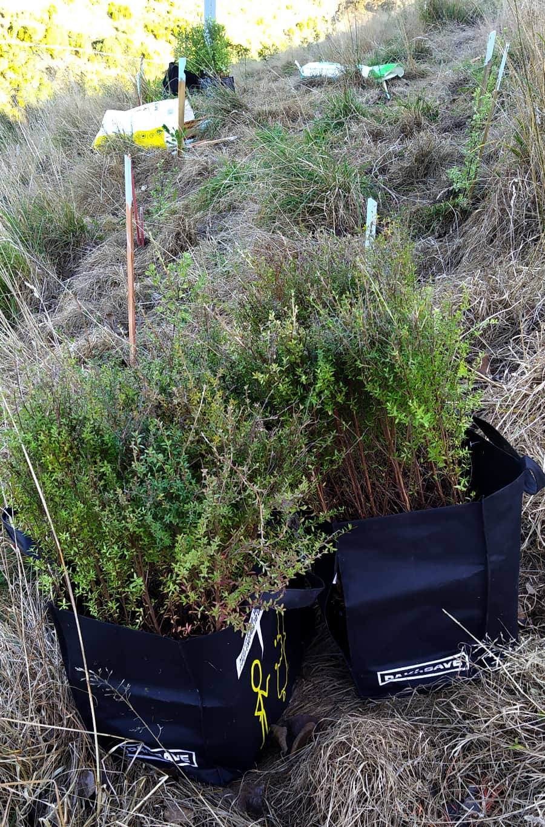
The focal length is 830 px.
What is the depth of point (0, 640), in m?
2.332
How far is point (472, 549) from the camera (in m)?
2.115
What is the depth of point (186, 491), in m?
1.968
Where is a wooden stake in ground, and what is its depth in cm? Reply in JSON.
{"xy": [130, 253], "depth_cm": 259.4}
